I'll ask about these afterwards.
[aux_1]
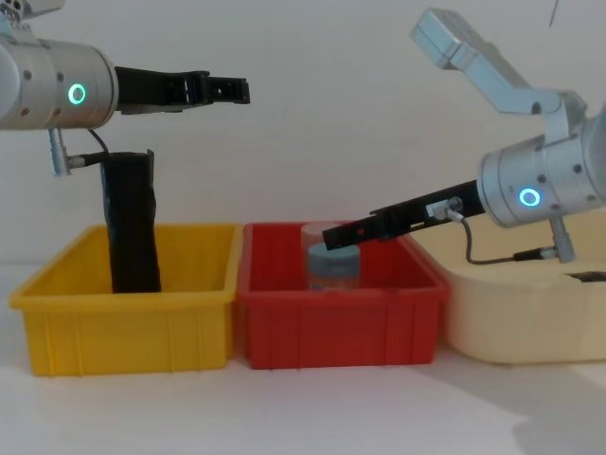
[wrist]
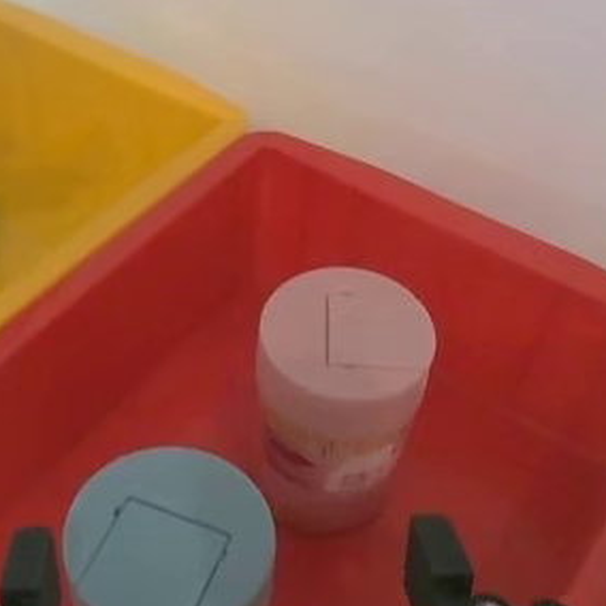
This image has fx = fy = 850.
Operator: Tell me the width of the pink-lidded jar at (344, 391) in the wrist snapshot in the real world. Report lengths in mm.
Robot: about 44 mm
